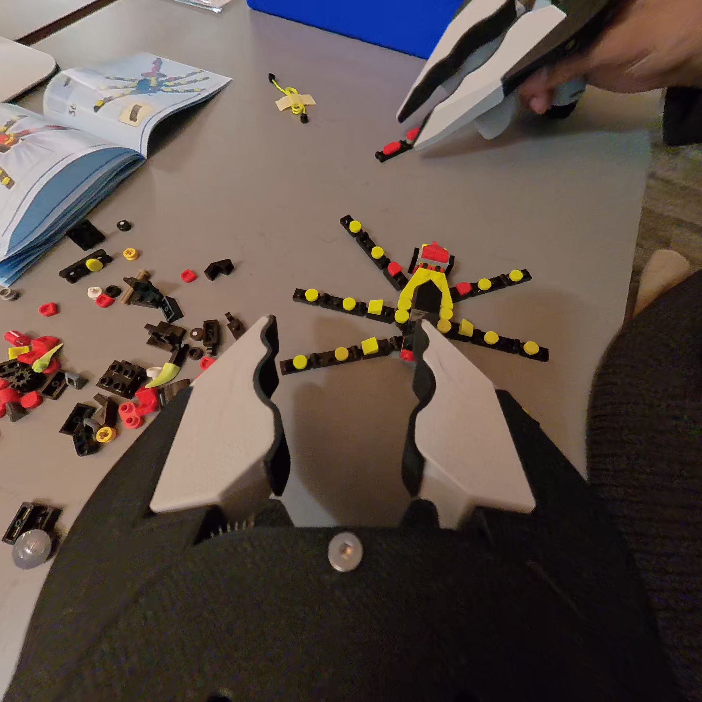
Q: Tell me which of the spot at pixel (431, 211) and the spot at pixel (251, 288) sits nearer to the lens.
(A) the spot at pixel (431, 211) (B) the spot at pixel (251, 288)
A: (B)
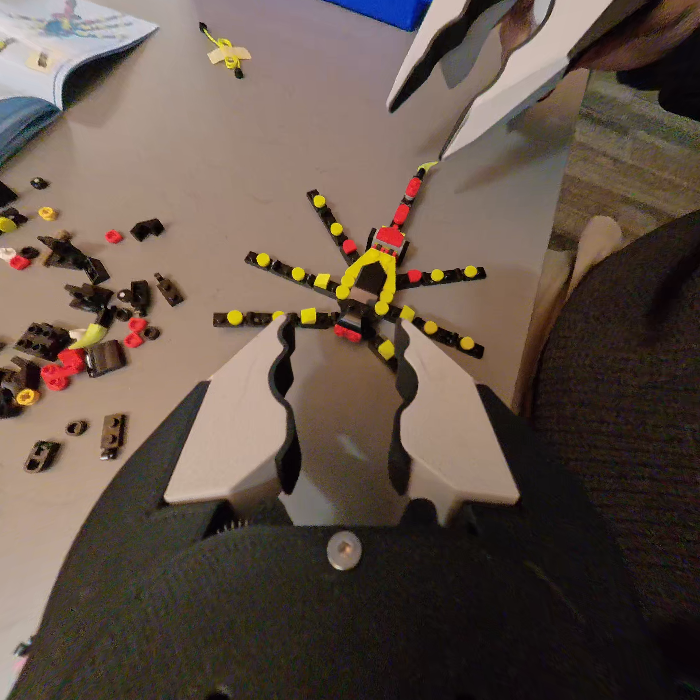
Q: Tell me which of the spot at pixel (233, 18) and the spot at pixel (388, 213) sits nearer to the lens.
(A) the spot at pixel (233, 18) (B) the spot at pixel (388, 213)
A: (B)
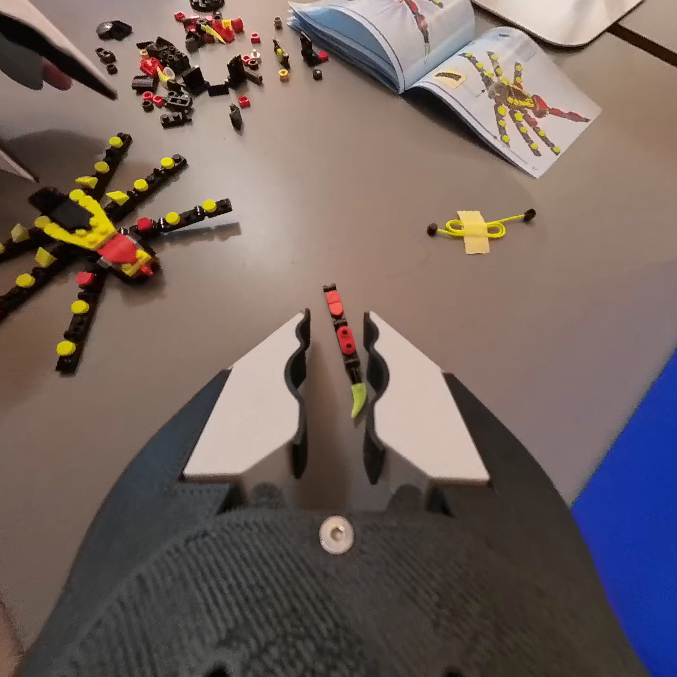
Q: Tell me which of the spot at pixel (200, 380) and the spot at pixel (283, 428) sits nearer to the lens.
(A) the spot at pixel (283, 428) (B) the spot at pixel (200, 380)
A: (A)
